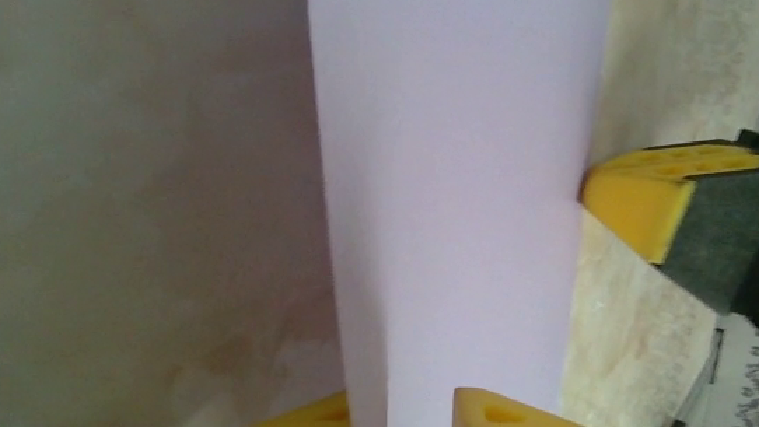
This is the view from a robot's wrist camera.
Operator: I need to point straight at the sheet seen at x=454, y=153. How much left/right, how much up/down?
Options: right 0.3 inches, then down 0.9 inches | right 0.3 inches, then up 0.9 inches
Robot: right 0.3 inches, then up 0.9 inches
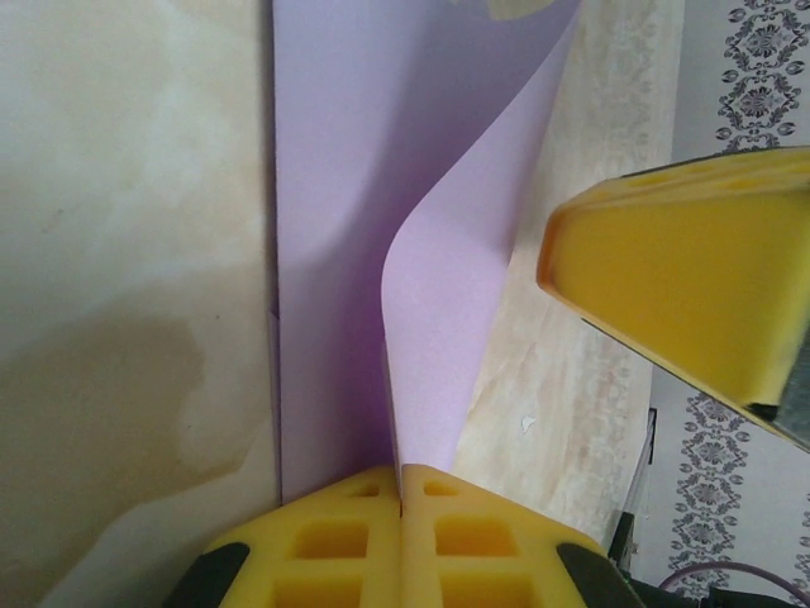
Operator: I need to point straight at the folded paper seen at x=342, y=191. How much left/right, how much up/down?
Options: left 0.4 inches, then down 2.1 inches | left 0.4 inches, then up 2.1 inches
Robot: left 0.4 inches, then up 2.1 inches
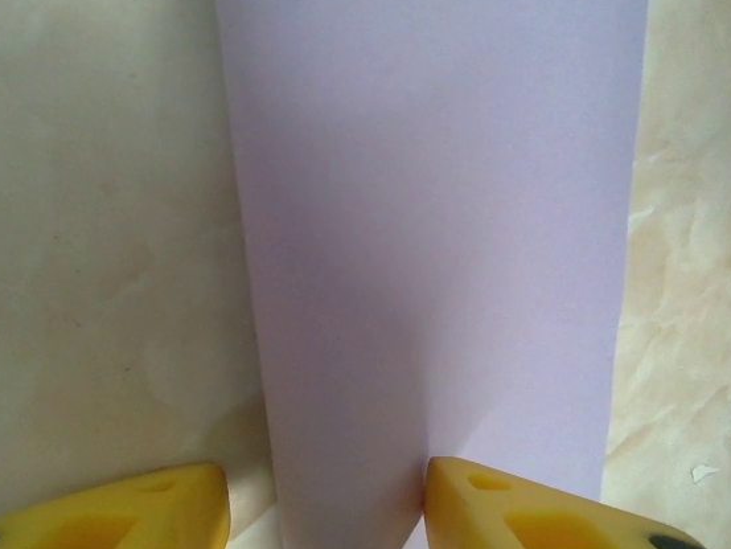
Operator: I need to point straight at the paper seen at x=430, y=234. How much left/right, how much up/down?
Options: right 0.8 inches, then down 1.6 inches | right 0.8 inches, then up 1.6 inches
Robot: right 0.8 inches, then up 1.6 inches
